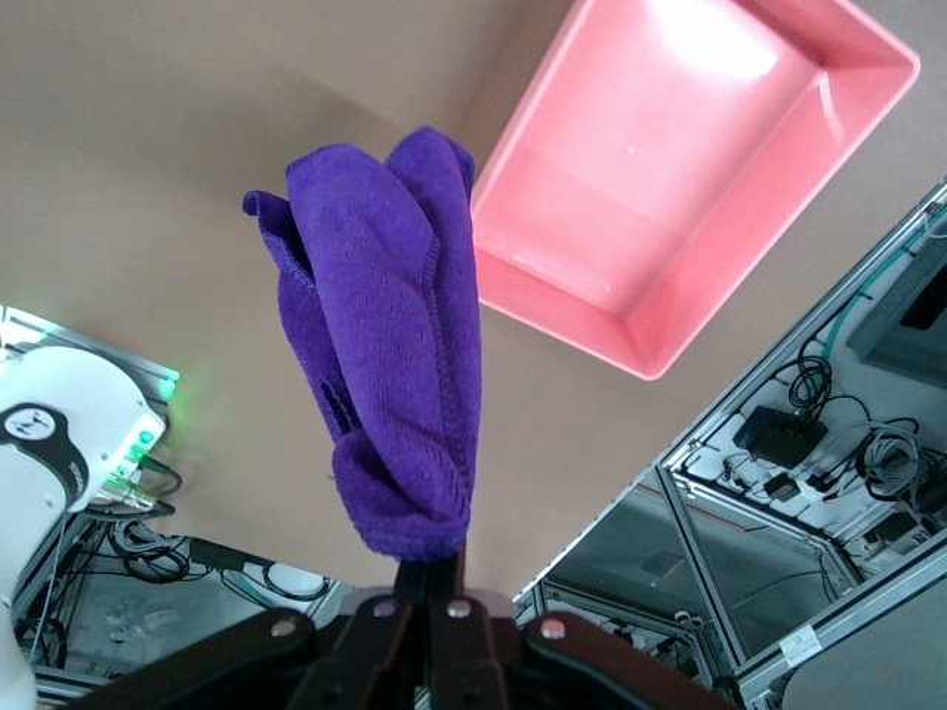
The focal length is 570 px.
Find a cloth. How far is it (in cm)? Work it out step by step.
Location: (370, 243)
Endpoints: (344, 143), (469, 519)
Size in the image = √((469 − 344)² + (519 − 143)²) = 396 px
True size ≈ 11.1 cm
Distance from the camera = focal length × true size ÷ size in the image = 570 × 11.1 ÷ 396 = 16.0 cm
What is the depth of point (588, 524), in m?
0.83
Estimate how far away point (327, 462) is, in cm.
74.4
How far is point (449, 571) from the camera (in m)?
0.14
